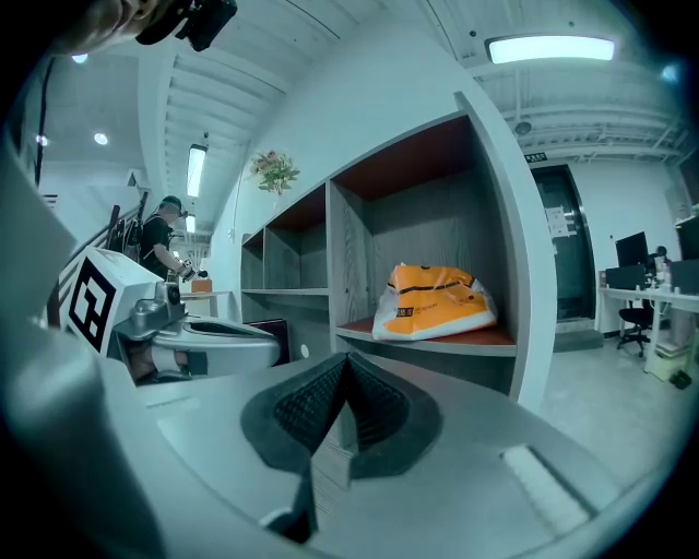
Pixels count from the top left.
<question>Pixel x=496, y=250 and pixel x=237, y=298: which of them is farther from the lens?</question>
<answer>Pixel x=237, y=298</answer>
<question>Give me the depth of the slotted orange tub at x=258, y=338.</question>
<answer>Not in frame</answer>
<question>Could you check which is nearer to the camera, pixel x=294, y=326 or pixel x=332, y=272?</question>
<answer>Pixel x=332, y=272</answer>
